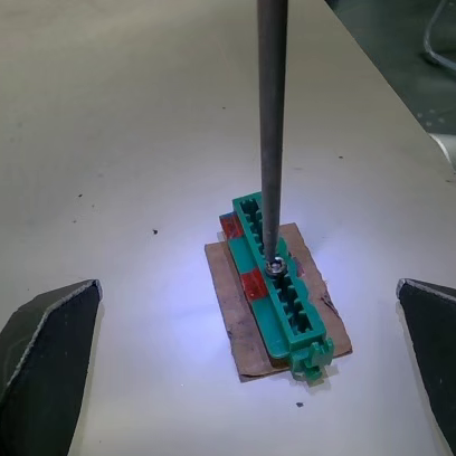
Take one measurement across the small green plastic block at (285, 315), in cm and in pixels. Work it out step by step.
True size ≈ 5.2 cm
Endpoints: (233, 200), (315, 379)
Size in the image = √((315 - 233)² + (379 - 200)²) = 197 px
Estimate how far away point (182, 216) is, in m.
0.137
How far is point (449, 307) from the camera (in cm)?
8.1
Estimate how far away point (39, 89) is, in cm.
18.8
